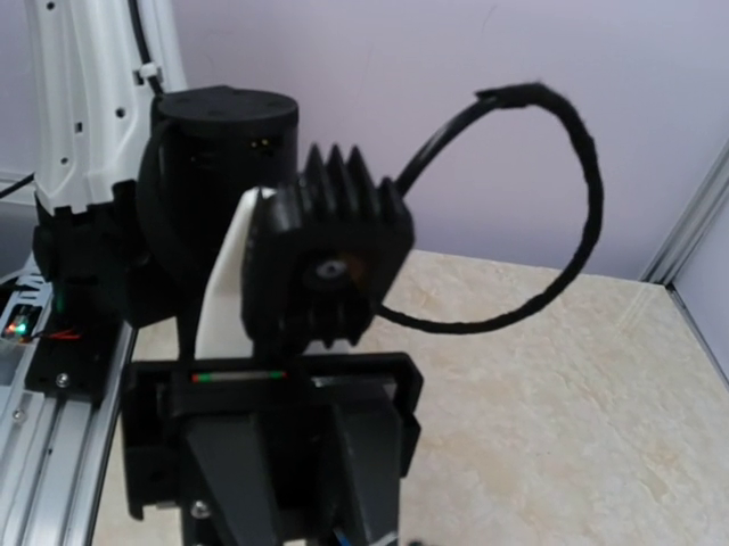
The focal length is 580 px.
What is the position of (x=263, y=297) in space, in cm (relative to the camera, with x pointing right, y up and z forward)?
(-2.2, -0.6, 13.5)

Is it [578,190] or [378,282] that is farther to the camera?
[578,190]

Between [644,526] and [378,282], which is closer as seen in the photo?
[378,282]

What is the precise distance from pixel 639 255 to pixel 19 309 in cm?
84.5

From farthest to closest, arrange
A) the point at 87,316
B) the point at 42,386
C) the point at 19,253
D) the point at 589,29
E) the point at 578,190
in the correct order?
the point at 578,190 > the point at 589,29 > the point at 19,253 > the point at 87,316 > the point at 42,386

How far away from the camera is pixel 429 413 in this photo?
53.9 centimetres

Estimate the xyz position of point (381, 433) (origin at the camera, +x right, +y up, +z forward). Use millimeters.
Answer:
(6, -47, 165)

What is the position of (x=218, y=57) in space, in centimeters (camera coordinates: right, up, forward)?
(-15.2, 23.4, 59.8)

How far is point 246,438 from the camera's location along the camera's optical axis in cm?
15.3

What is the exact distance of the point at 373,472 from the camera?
0.155 meters

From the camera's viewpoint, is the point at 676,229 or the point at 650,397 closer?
the point at 650,397

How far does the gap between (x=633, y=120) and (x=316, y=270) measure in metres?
0.701

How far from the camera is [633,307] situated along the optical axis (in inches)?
29.79

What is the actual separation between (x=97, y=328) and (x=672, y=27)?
710 millimetres

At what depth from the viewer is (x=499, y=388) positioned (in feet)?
1.917

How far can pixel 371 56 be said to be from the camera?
0.614m

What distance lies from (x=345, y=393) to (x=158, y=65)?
204 mm

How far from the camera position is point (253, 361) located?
0.599ft

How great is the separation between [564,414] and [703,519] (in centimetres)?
17.9

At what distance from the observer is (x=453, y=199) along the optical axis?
0.757 m

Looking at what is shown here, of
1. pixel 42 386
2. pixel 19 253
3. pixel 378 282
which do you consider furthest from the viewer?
pixel 19 253

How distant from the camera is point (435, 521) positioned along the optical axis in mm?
452

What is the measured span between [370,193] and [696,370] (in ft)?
2.370
